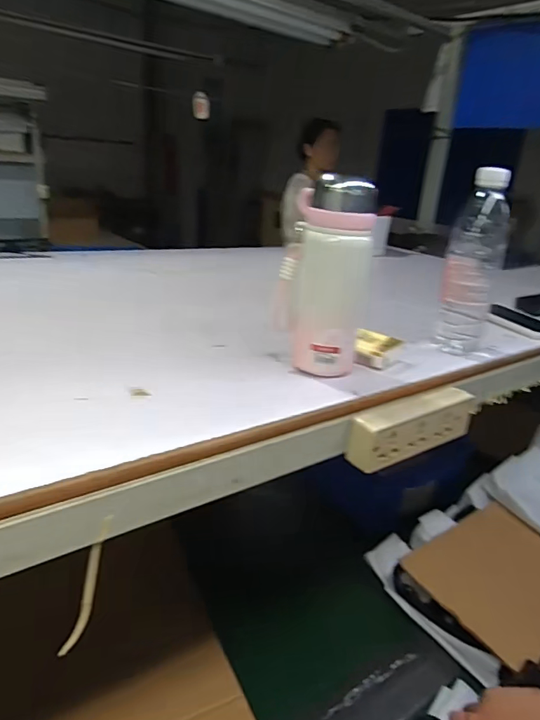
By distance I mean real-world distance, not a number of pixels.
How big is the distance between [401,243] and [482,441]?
2.816 feet

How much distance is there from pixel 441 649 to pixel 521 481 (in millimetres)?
542

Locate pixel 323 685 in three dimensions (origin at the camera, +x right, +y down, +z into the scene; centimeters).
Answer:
(7.5, 45.9, 68.6)

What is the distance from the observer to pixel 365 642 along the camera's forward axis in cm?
74.2

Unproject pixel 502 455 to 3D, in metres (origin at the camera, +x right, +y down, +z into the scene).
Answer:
(0.516, 0.212, 1.083)

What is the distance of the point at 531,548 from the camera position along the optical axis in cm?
74.7

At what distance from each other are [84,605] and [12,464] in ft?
0.392

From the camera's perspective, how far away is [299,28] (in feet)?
4.846

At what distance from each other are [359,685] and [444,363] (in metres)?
0.472

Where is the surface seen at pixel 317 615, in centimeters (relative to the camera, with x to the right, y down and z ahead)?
(7.3, 38.8, 74.1)

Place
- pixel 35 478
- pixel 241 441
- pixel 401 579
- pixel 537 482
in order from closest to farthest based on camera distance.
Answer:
pixel 35 478 < pixel 241 441 < pixel 401 579 < pixel 537 482

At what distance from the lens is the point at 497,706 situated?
22.85 inches

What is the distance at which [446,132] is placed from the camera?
1.717m

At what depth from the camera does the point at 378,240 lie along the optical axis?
143.4 cm

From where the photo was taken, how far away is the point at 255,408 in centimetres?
45.0

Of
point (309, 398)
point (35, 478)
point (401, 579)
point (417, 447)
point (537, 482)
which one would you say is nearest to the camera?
point (35, 478)

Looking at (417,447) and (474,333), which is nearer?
(417,447)

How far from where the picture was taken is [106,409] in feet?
1.404

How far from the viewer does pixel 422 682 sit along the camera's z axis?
0.710 metres

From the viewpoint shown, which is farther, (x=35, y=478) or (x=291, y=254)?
(x=291, y=254)

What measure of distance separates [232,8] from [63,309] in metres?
1.064

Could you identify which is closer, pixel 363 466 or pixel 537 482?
pixel 363 466

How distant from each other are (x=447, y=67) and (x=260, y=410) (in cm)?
173.0
